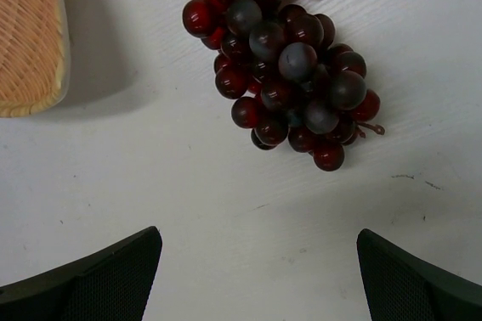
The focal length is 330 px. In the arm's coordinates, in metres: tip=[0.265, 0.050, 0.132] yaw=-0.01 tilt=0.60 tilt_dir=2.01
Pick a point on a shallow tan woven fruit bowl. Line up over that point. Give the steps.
Shallow tan woven fruit bowl: at (35, 49)
Going straight down, the gripper lands at: (308, 167)
Error right in the picture: about -0.212 m
Error up in the picture: about 0.085 m
Picture right, in the arm's axes = (cos(yaw), sin(yaw)) = (cos(-0.01), sin(-0.01)) = (1.000, -0.010)
Picture up, in the arm's axes = (-sin(yaw), cos(yaw)) = (0.010, 1.000)
Move = error right * picture right + error up * picture up = -0.212 * (1.000, -0.010) + 0.085 * (0.010, 1.000) = (-0.211, 0.087) m
Goal = tip + move = (0.265, 0.050) + (-0.211, 0.087) = (0.054, 0.137) m
Distance to move = sqrt((-0.211)^2 + 0.087^2) = 0.228 m
Lined up to begin with (within 0.02 m)? 0.228 >= 0.02, so no
